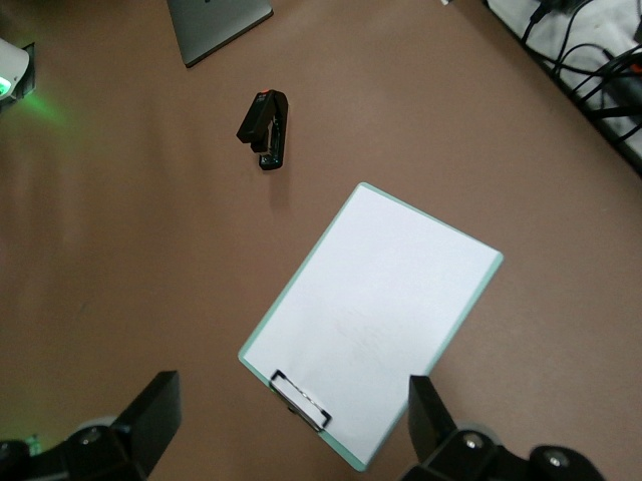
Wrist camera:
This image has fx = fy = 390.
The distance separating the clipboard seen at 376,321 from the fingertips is 13.5in.
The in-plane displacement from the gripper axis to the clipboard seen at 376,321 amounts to 3.2in to the right and 3.1in down.
